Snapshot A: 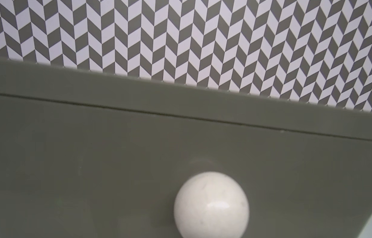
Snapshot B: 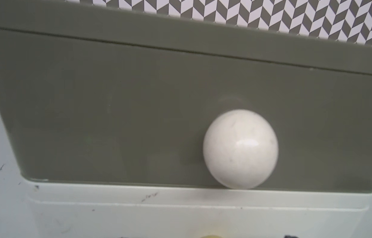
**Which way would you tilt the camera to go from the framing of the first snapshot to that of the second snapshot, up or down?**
down

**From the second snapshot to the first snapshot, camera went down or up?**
up

